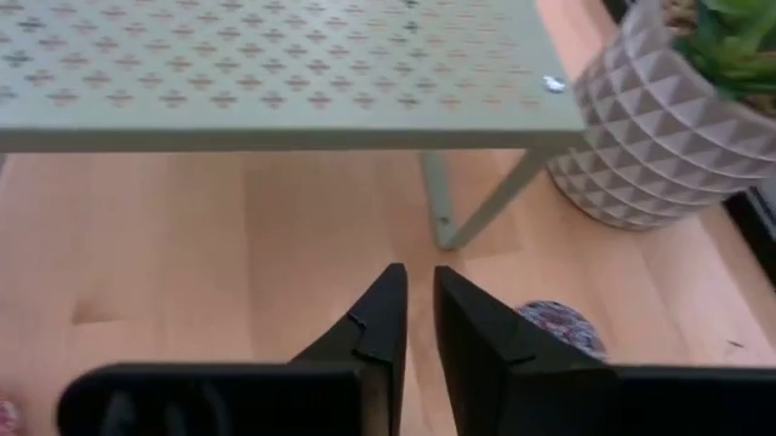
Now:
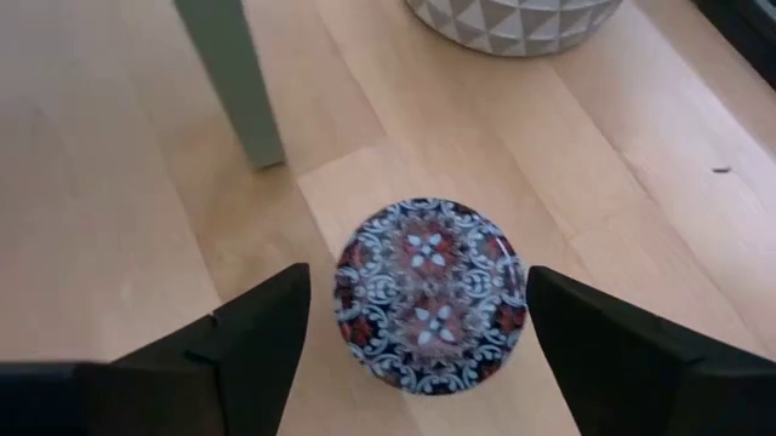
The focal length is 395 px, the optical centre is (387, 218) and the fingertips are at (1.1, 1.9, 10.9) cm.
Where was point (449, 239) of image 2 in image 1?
[570, 331]
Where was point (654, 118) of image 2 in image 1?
[695, 294]
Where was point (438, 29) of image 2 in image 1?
[567, 193]
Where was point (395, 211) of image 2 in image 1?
[543, 306]
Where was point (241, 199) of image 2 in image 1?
[429, 264]
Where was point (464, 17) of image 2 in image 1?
[590, 196]
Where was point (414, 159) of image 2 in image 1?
[536, 270]
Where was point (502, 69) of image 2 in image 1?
[602, 232]
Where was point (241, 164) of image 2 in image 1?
[431, 243]
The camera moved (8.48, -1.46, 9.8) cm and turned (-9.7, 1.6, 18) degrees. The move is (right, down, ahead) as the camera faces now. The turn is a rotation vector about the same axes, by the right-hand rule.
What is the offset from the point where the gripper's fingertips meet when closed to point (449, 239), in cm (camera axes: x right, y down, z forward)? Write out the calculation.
In image 1: (570, 331)
Lens distortion: small
With the camera's turn undone = (570, 331) rotated by (9.7, -1.6, -18) degrees = (568, 204)
Shift in x = 568 - 449 = 119 px
Pixels from centre = 568 - 387 = 181 px
Depth = (focal length × move right - pixels from centre × move ahead) / shift = (395 × 8.48 - 181 × 9.8) / 119 = (3349.6 - 1773.8) / 119 = 1575.8 / 119 = 13.2 cm
Right of the camera = (x - centre x) × depth / focal length = (449 - 387) × 13.2 / 395 = 2.1 cm
Down from the camera = (y - centre y) × depth / focal length = (239 - 218) × 13.2 / 395 = 0.7 cm
Offset = (right, down, depth) - fingertips = (2.1, 0.7, 13.2) - (1.1, 1.9, 10.9) = (1.0, -1.2, 2.3) cm
Is that point where the fingertips would close? no
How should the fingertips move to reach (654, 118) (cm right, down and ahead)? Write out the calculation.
In image 1: (695, 294)
Lens distortion: small, but there's too little parallax to triangulate reliably
Estimated depth ≈ 19.5 cm
Right of the camera ≈ 13.4 cm
Down from the camera ≈ -5.0 cm
Offset = (right, down, depth) - fingertips = (13.4, -5.0, 19.5) - (1.1, 1.9, 10.9) = (12.3, -6.9, 8.6) cm
Is that point where the fingertips would close? no
